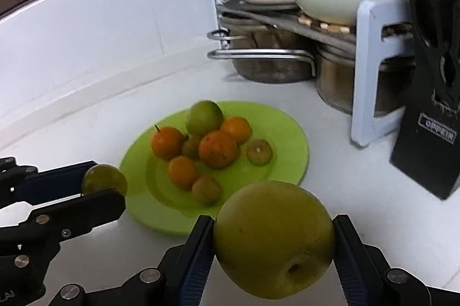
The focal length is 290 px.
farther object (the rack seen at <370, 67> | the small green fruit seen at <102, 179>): the rack
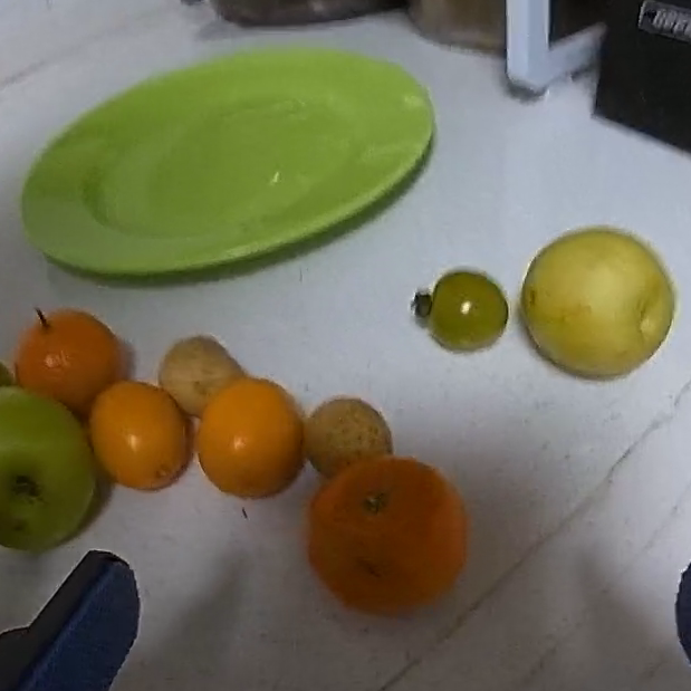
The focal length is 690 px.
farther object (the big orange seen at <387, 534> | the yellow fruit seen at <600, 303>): the yellow fruit
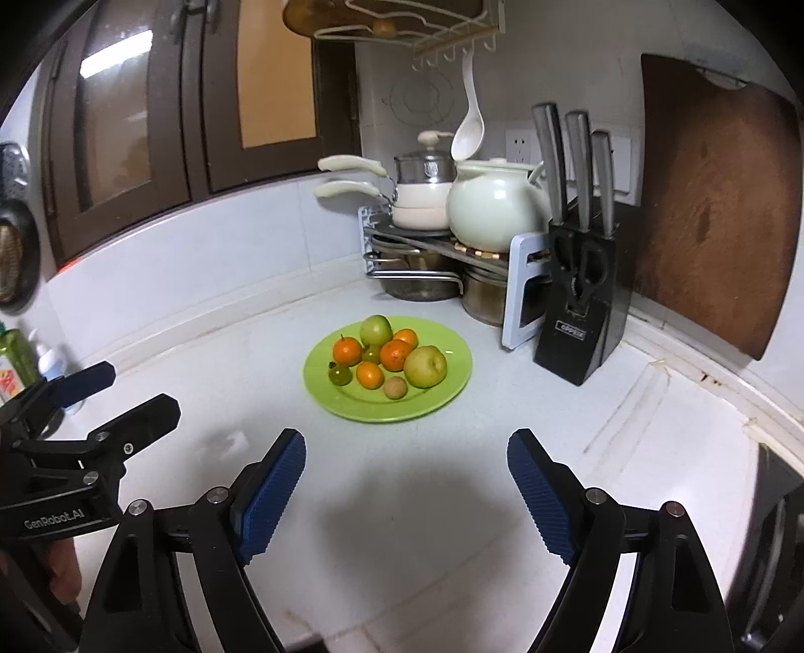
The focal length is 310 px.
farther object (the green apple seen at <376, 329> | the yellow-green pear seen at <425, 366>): the green apple
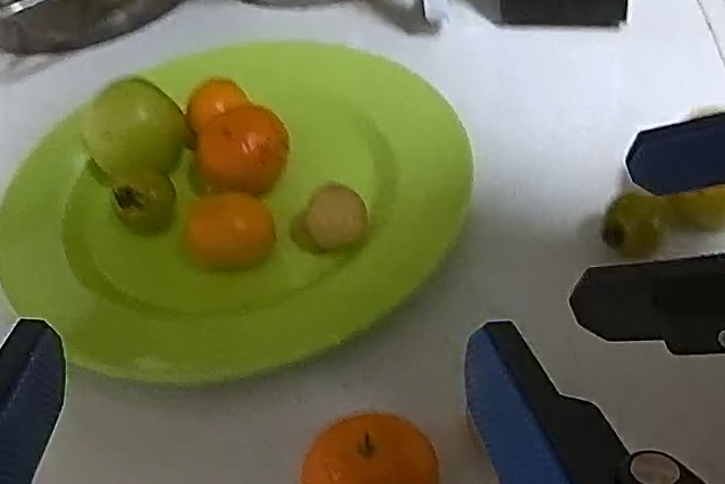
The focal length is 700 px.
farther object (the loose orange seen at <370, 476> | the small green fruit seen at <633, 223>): the small green fruit
